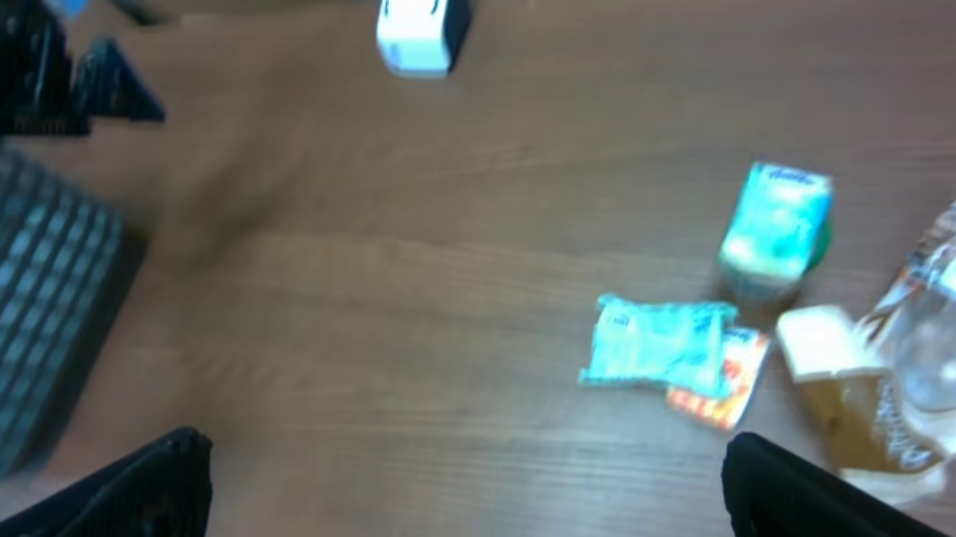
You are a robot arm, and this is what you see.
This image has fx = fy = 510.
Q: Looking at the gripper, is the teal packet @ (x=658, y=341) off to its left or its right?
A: right
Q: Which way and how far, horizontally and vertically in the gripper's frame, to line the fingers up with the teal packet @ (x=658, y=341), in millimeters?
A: 138 right; 146 down
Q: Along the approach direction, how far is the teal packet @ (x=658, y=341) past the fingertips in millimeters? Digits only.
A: 269
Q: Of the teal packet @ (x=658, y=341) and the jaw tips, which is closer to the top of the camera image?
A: the teal packet @ (x=658, y=341)
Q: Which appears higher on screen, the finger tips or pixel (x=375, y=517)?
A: the finger tips
